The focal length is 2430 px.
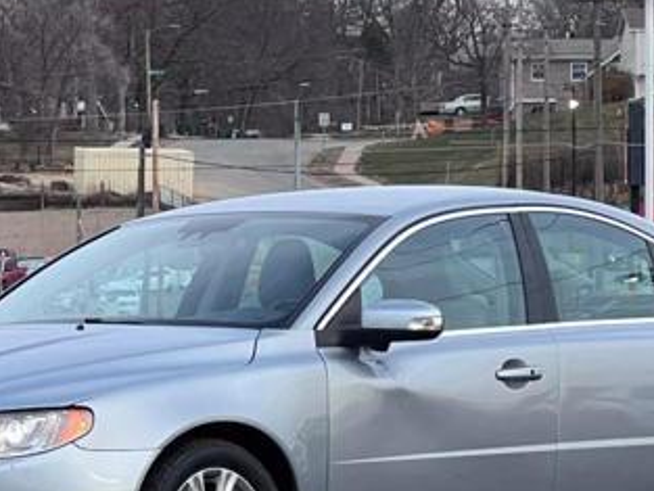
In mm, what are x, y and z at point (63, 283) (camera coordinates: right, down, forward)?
(-1058, 151, 9759)

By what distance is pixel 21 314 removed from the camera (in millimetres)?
9591

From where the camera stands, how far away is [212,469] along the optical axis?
8509mm

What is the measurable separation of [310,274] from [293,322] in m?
0.31

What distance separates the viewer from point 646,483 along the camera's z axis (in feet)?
32.4

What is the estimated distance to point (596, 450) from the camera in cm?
972

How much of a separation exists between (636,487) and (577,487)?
314 mm

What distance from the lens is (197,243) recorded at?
9573mm

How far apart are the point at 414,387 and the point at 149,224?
60.8 inches

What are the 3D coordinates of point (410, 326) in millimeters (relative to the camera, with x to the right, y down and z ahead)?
(304, 296, 8845)

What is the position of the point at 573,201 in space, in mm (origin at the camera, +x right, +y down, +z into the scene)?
(1020, -181, 10081)

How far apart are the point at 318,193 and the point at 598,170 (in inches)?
2405

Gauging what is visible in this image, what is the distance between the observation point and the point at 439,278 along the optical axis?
9537 mm

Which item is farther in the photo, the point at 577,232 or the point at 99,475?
the point at 577,232

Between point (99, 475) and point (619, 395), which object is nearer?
point (99, 475)

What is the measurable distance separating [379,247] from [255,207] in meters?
0.69

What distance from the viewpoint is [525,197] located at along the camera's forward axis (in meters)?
9.93

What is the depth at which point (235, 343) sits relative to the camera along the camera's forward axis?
876 centimetres

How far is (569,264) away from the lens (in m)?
9.97

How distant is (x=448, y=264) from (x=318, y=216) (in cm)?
54
